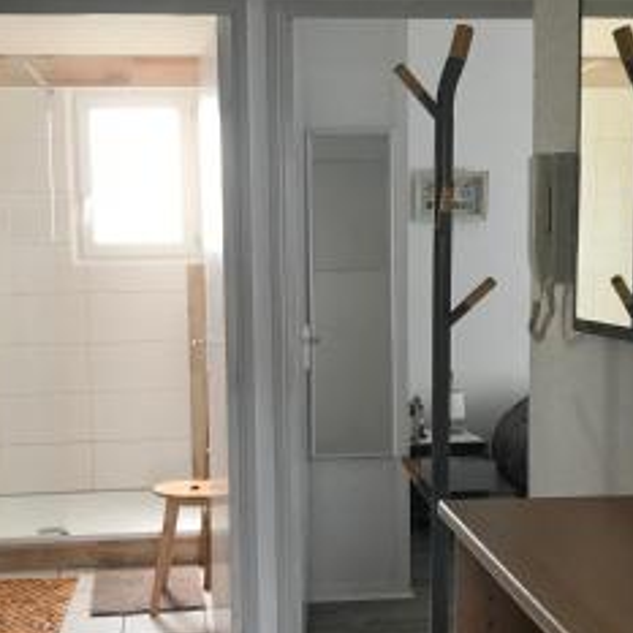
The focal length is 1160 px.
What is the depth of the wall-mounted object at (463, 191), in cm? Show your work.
Edges: (410, 195), (488, 195)
True size: about 36.4 cm
Size in the image = 488 - 410 = 78 px
Distance from the camera = focal length * true size / size in the image = 1160 * 36.4 / 78 = 541.3 cm
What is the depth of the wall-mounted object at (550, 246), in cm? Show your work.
Edges: (544, 151), (540, 341)
True size: about 38.6 cm
Size in the image = sqrt((544 - 540)^2 + (341 - 151)^2) = 190 px
Distance from the camera = focal length * true size / size in the image = 1160 * 38.6 / 190 = 235.7 cm
